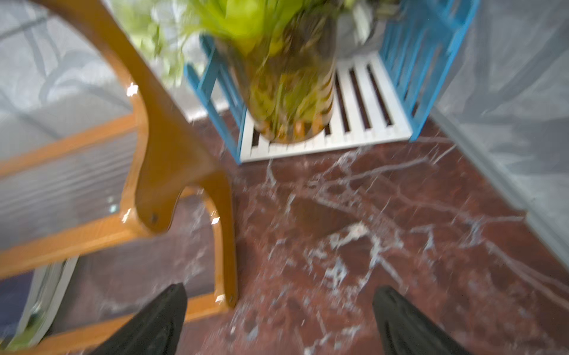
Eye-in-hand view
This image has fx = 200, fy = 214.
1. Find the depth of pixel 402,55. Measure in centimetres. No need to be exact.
Approximately 31 cm.
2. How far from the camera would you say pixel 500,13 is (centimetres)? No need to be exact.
Approximately 24 cm.
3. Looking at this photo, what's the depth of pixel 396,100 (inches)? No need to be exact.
Approximately 13 in.
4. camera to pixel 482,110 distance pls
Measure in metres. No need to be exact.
Approximately 0.29 m.
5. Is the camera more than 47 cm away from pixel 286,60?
No.
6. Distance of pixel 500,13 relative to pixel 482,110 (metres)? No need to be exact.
Approximately 0.11 m.
